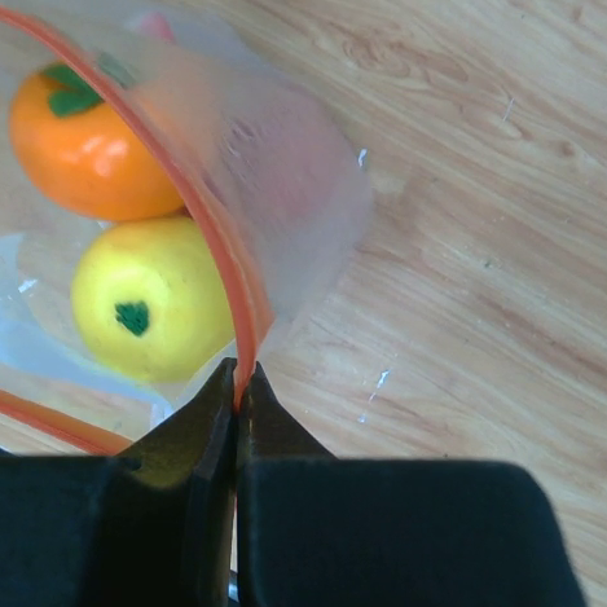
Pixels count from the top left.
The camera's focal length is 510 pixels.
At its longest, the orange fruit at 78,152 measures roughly 66 mm.
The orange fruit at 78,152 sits 186 mm from the camera.
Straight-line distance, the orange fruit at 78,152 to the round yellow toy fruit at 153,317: 69 mm.
